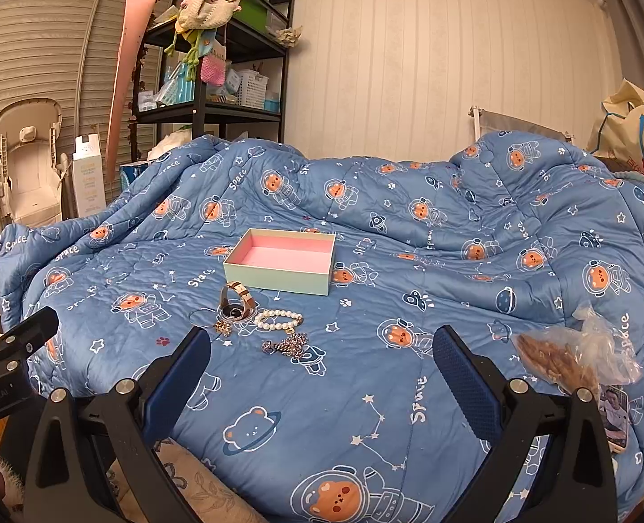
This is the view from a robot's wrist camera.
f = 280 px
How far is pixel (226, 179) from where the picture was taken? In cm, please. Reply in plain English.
About 73.0 centimetres.
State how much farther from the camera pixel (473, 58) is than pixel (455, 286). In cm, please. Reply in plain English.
About 56.7 centimetres.
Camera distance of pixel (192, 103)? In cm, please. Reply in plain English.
Somewhere near 87.8 centimetres.
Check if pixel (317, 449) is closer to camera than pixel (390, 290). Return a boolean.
true
